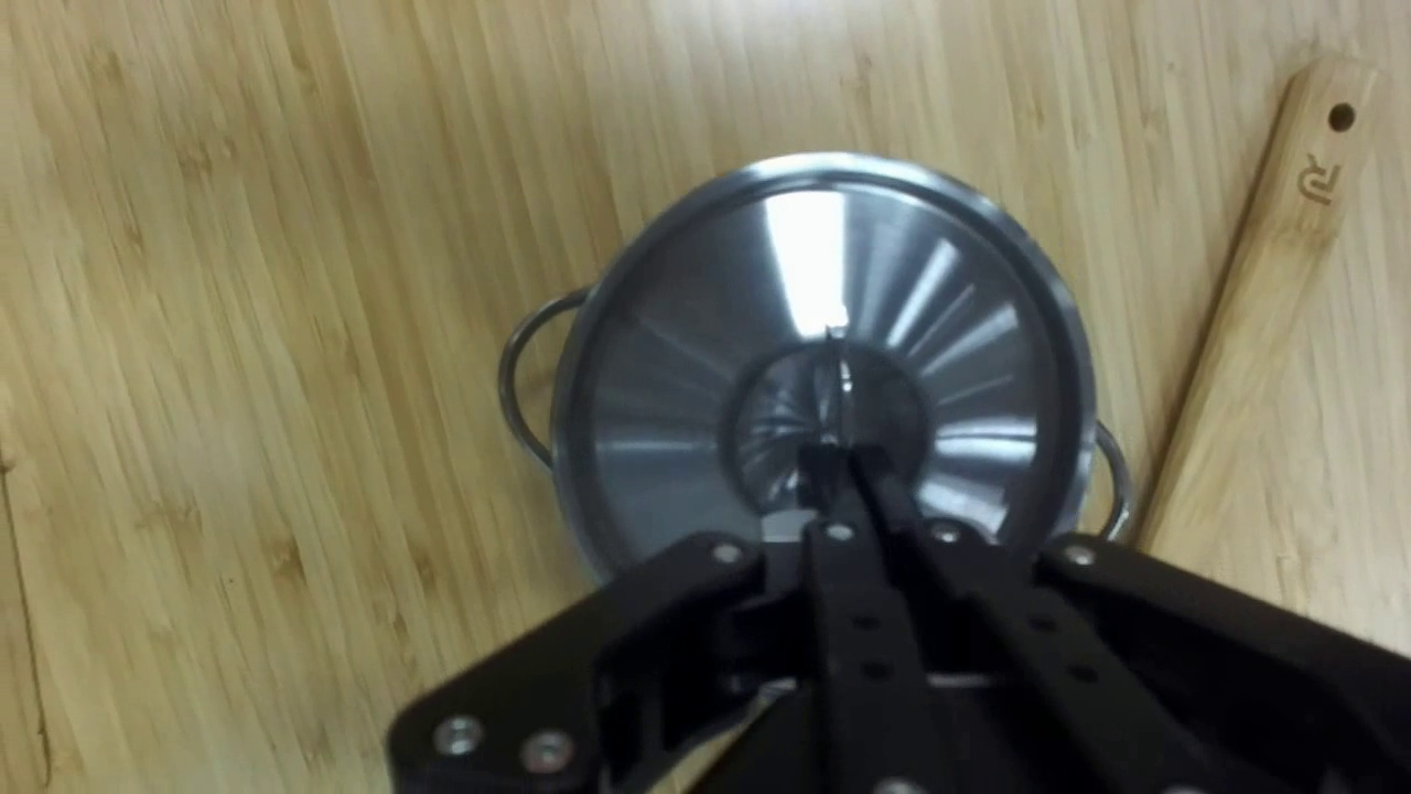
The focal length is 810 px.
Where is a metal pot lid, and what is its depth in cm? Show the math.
Pixel: (835, 304)
Endpoints: (560, 371), (1085, 345)
Apparent span = sqrt((1085 - 560)**2 + (371 - 345)**2) = 526 px
Actual span ~ 11.0 cm
Depth = focal length * actual span / apparent span = 810 * 11.0 / 526 = 16.9 cm
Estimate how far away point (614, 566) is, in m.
0.177
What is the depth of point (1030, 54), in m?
0.223
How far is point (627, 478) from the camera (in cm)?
17.5
